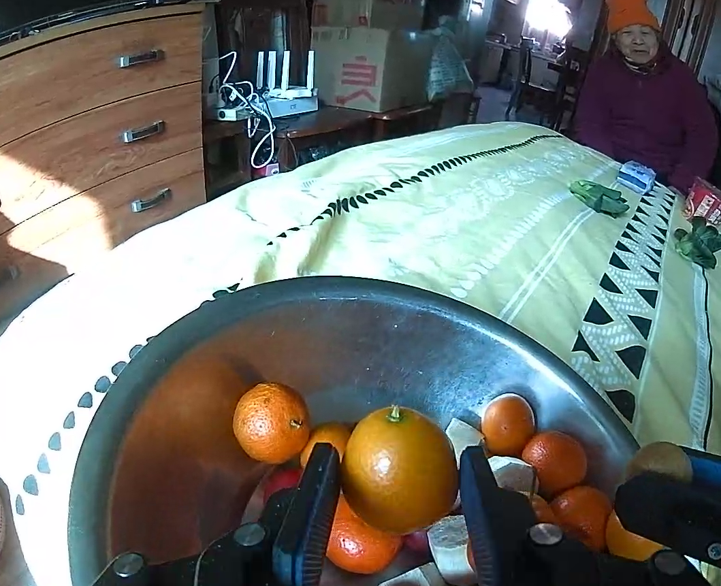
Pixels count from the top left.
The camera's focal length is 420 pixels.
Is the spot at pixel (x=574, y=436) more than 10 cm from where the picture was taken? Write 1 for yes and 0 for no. 1
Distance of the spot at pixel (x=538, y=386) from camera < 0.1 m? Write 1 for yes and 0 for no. 0
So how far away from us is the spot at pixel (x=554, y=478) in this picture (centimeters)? Around 19.1 cm.
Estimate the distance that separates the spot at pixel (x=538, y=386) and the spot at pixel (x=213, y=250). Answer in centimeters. 30.8 cm
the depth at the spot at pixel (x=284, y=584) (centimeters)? Depth: 6.1 cm.
